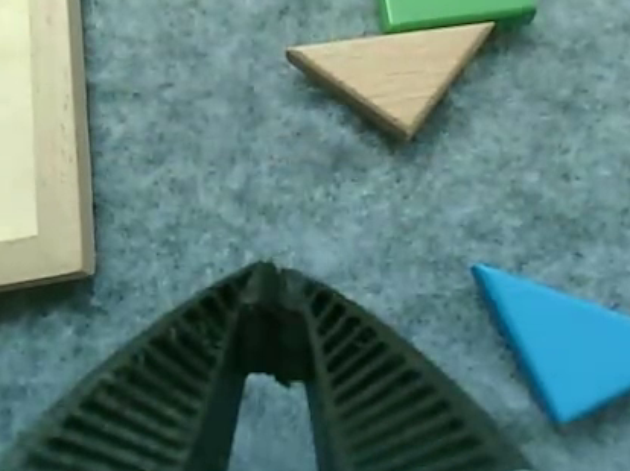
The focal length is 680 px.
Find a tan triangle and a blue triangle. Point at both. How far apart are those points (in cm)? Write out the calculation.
Tan triangle: pixel (396, 76), depth ≈ 15.4 cm
Blue triangle: pixel (585, 354), depth ≈ 13.8 cm
Gap across the image ≈ 6.8 cm
Depth gap = 15.4 − 13.8 = 1.6 cm
Total distance = √(gap across the image² + depth gap²) = √(6.8² + 1.6²) = 7.0 cm
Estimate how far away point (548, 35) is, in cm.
16.6
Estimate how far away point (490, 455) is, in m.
0.084
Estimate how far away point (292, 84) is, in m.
0.164
